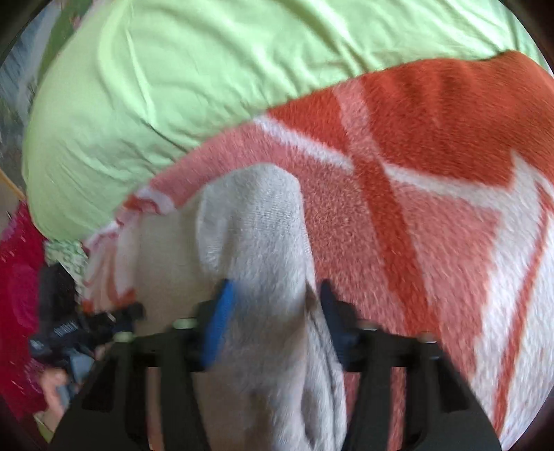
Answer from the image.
Prompt: Estimate, in the real 3D scene, the distance from the spot at [365, 377] to the spot at [380, 280]. Give it in mm. Format: JSON
Response: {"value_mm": 89}

Prompt: Which is the closer of the two, the spot at [170, 134] or the spot at [408, 177]? Format: JSON
Response: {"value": "spot at [408, 177]"}

Prompt: From where this photo was taken, how far away is the pale grey sock at [263, 243] in mm? Format: JSON
Response: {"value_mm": 130}

Prompt: Point to the light green sheet, then give the depth in mm. Format: JSON
Response: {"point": [173, 87], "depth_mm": 185}

